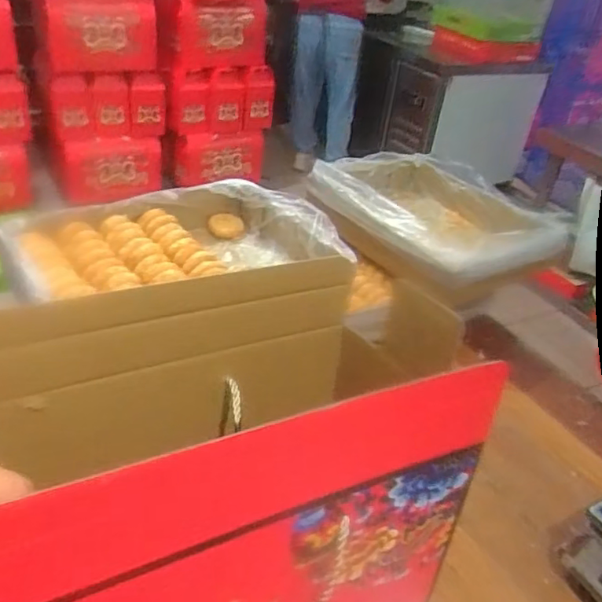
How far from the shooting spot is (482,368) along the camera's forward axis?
30.3cm

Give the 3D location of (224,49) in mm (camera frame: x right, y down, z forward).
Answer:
(-354, -1162, 2652)

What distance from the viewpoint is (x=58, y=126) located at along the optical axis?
253.8 centimetres

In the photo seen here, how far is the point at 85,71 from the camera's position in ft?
7.96

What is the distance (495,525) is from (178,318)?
61.4 centimetres

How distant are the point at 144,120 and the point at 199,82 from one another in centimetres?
31.5

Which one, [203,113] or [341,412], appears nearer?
[341,412]

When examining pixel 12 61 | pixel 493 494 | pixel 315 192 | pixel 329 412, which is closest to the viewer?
pixel 329 412

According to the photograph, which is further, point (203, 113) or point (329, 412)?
point (203, 113)

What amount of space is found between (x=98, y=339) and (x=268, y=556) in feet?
0.52

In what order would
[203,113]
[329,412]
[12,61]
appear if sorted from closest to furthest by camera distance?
[329,412]
[12,61]
[203,113]

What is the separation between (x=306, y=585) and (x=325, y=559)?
0.02 meters

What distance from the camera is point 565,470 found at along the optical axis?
0.89 metres

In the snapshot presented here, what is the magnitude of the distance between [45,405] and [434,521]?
0.25m

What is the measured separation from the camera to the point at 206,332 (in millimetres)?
384

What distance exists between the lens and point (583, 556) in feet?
2.29

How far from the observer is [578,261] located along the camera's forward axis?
8.628ft

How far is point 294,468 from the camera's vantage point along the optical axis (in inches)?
10.57

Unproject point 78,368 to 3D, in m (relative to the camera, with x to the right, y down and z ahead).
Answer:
(-0.135, 0.041, 0.349)

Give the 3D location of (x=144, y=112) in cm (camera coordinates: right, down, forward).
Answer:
(-71.3, -86.0, 261.9)

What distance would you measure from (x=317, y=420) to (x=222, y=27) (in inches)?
105.72

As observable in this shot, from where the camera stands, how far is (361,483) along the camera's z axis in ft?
0.99
